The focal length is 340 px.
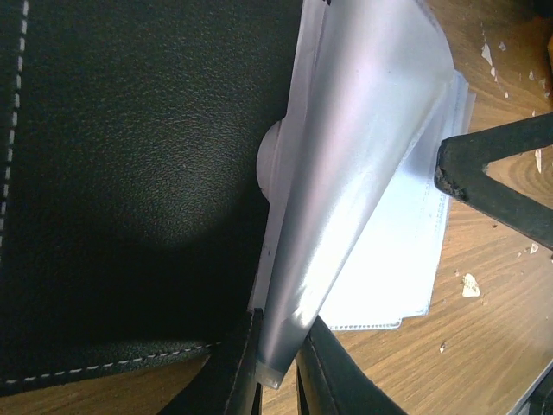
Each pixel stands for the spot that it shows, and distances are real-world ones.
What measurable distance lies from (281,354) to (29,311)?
54mm

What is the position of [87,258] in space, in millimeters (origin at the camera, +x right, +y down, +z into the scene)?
(-37, 9, 66)

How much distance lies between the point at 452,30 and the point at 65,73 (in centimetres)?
15.1

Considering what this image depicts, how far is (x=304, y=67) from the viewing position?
0.090 m

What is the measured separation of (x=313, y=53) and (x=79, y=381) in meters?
0.096

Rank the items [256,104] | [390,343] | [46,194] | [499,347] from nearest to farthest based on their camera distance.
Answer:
1. [46,194]
2. [256,104]
3. [390,343]
4. [499,347]

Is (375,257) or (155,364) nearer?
(155,364)

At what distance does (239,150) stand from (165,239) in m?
0.027

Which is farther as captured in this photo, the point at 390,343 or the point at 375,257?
the point at 390,343

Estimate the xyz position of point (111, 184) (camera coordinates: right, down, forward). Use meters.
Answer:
(-0.032, -0.005, 0.066)

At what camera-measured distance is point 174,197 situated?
7.5 cm

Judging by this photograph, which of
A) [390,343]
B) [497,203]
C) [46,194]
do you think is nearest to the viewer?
[46,194]

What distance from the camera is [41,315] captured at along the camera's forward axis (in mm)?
63

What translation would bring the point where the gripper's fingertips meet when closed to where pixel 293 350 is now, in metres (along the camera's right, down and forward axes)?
(0.004, 0.000, -0.012)

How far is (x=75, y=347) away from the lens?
0.067 metres

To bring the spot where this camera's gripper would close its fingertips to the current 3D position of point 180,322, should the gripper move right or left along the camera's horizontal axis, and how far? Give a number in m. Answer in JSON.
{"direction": "left", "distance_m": 0.023}

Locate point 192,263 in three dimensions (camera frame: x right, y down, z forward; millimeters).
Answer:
(-20, 12, 80)

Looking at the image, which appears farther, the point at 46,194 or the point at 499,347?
the point at 499,347

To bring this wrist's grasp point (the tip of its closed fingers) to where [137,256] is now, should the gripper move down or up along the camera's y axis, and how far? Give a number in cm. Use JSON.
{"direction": "up", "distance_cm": 2.5}

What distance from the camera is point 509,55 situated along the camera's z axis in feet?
0.603

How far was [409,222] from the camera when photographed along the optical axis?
0.129m

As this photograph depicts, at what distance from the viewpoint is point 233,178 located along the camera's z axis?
0.083 meters

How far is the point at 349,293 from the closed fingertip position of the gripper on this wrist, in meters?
0.034

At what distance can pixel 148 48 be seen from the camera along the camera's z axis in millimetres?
67

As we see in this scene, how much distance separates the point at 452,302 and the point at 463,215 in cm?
4.7

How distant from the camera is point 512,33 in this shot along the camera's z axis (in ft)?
0.597
